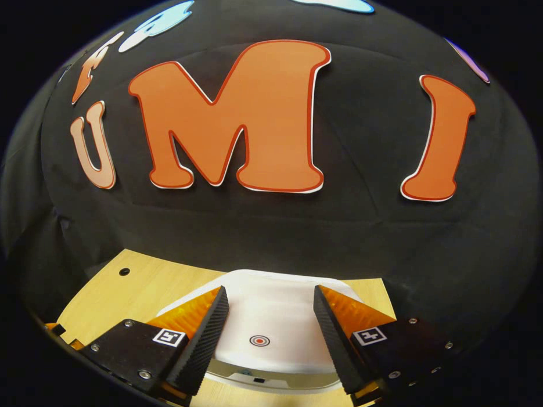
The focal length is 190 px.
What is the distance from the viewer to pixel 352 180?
28.9 centimetres

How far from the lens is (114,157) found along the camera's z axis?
31.4 cm

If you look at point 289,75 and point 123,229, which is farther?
point 123,229

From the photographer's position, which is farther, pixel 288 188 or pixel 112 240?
pixel 112 240

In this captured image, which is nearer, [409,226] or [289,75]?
[289,75]

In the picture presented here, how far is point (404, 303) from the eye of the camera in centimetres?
43.1

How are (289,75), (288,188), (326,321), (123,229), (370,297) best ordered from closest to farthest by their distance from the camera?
1. (326,321)
2. (289,75)
3. (288,188)
4. (370,297)
5. (123,229)

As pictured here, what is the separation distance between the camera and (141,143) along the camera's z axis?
0.285 meters

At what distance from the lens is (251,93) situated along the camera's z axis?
217 millimetres

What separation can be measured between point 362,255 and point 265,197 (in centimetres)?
29.9

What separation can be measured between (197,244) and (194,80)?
445 mm

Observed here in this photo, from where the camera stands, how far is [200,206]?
0.373 m

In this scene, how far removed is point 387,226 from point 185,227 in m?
0.478

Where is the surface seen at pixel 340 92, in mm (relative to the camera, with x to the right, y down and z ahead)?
(95, -175, 202)

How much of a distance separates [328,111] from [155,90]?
28.4 centimetres

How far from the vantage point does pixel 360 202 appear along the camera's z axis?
0.314m

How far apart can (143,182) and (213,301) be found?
370 millimetres

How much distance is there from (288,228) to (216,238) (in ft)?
0.614

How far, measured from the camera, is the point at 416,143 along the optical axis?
0.221 m

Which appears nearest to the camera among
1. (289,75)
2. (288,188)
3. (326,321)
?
(326,321)

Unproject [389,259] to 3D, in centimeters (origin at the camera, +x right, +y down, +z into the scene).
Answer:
(32.8, 17.2, 41.5)

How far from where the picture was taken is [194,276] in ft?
1.850

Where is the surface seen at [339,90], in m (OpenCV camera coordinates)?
(0.094, -0.178, 0.200)
